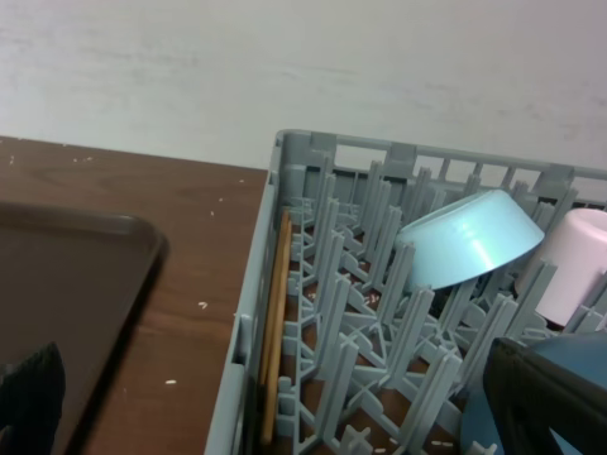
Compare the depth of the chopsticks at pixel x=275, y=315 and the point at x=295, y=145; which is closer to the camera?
Between the chopsticks at pixel x=275, y=315 and the point at x=295, y=145, the one closer to the camera is the chopsticks at pixel x=275, y=315.
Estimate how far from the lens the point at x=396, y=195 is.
The estimated depth of the point at x=396, y=195 from the camera is 51.0 centimeters.
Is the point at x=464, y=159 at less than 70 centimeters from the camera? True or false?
true
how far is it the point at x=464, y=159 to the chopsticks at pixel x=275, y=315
Between the point at x=464, y=159 and the chopsticks at pixel x=275, y=315, the distance is 30.9 centimeters.
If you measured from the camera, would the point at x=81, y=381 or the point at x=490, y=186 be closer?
Weighing the point at x=81, y=381 against the point at x=490, y=186 for camera distance, the nearer is the point at x=81, y=381.
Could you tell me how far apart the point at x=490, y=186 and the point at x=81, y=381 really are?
A straight line from the point at x=490, y=186 to the point at x=81, y=381 would be 49.0 centimeters long.
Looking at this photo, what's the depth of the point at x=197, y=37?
The point at x=197, y=37 appears at a camera distance of 52.5 centimeters.
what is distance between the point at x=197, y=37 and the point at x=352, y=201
From the point at x=197, y=37 to the point at x=352, y=201 it is 29.3 centimeters.
